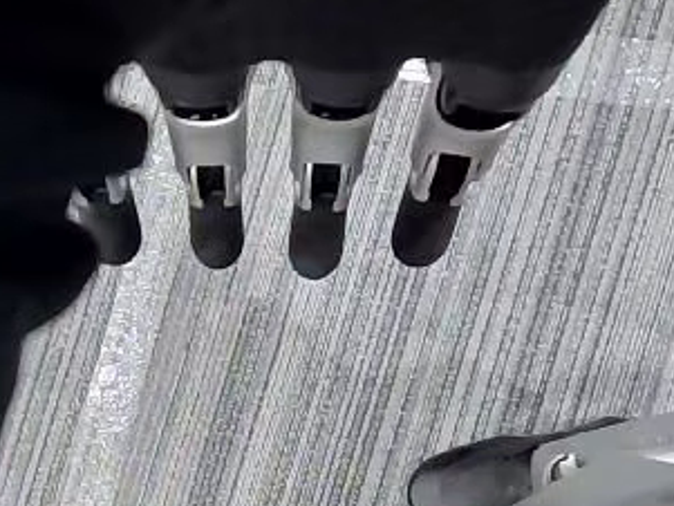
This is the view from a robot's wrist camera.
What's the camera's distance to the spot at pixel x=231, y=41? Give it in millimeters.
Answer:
approximately 81 mm
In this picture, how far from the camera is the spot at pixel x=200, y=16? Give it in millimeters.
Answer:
approximately 74 mm
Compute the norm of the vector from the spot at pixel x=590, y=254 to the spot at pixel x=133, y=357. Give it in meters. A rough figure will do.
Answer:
approximately 0.39 m
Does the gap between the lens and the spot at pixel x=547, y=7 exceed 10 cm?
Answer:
no
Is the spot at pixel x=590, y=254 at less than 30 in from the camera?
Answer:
yes
